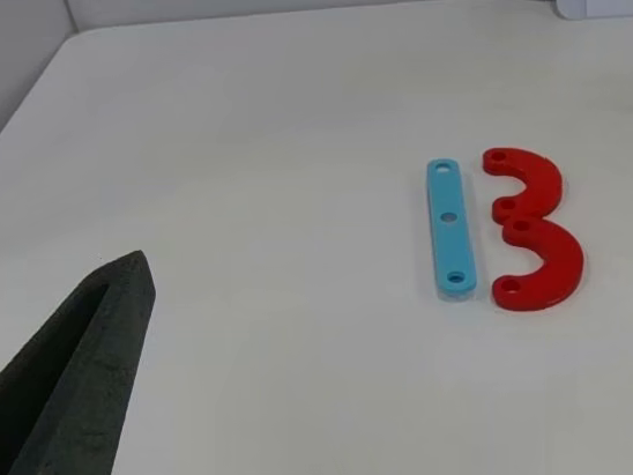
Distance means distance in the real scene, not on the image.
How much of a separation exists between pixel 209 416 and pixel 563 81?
35.8 cm

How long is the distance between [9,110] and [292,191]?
0.926 ft

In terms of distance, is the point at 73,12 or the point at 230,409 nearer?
the point at 230,409

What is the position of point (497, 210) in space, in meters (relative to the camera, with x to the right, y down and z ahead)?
(0.103, -0.015, 0.414)

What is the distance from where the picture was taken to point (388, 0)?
679mm

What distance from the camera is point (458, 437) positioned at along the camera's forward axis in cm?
30.6

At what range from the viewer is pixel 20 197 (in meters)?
0.515

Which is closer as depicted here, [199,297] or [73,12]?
[199,297]

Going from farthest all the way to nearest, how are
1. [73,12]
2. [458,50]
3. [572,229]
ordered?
[73,12] > [458,50] > [572,229]

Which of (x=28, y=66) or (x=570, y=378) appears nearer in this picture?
(x=570, y=378)

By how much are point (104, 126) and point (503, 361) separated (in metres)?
0.368

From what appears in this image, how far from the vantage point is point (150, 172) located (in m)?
0.515

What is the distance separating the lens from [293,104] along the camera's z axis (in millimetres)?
563

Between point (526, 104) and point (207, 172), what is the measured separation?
8.76 inches

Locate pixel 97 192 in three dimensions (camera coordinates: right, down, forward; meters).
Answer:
(-0.140, -0.028, 0.504)

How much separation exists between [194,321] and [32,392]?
29.8 cm

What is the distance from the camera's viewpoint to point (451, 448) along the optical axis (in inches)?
11.90

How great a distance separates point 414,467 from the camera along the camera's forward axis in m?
0.298

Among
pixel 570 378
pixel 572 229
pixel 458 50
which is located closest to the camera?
pixel 570 378

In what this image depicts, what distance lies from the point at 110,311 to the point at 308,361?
0.254 metres

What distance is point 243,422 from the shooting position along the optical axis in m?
0.332

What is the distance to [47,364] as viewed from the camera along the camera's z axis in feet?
0.320

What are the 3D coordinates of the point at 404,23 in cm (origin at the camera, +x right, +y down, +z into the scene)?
(7.8, -18.2, 65.1)
